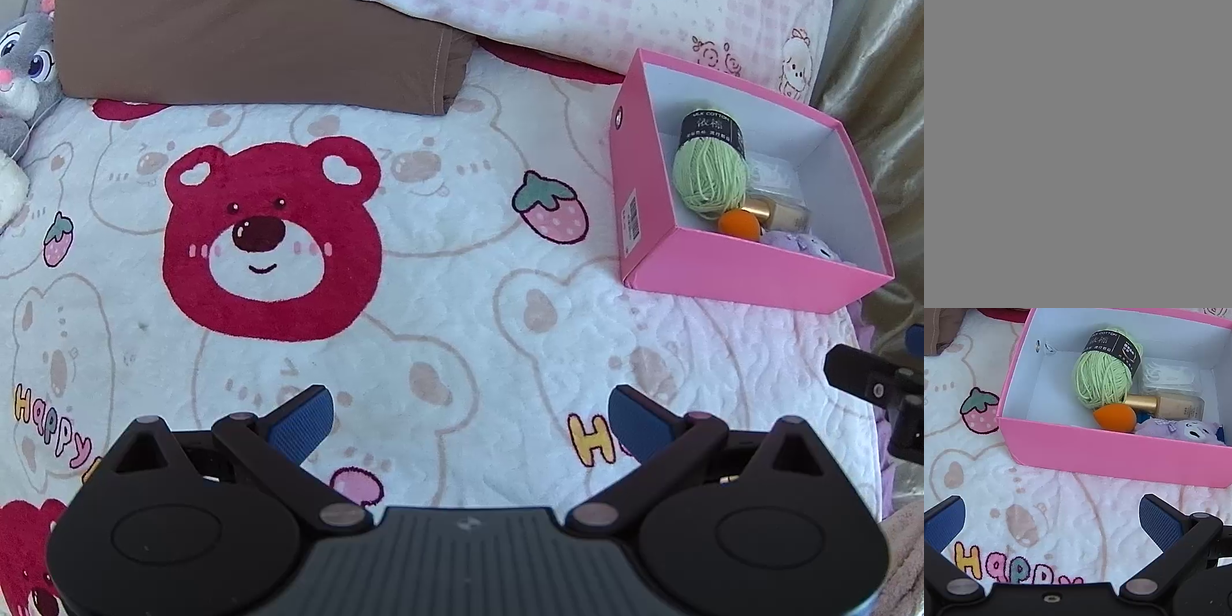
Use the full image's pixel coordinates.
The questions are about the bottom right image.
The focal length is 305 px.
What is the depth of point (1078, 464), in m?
0.347
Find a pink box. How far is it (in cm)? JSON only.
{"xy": [1120, 459], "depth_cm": 31.7}
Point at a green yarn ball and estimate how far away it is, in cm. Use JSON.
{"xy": [1105, 375], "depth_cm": 35.5}
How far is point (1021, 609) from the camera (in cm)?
5.2
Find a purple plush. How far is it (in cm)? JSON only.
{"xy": [1189, 432], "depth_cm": 31.7}
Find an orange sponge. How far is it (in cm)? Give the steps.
Position in the image: (1114, 418)
Edges: (1094, 418), (1136, 418)
Span in the image = 1136 - 1094 = 42 px
Real span ≈ 5.1 cm
Depth = focal length * real span / span in the image = 305 * 5.1 / 42 = 37.0 cm
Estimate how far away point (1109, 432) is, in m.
0.276
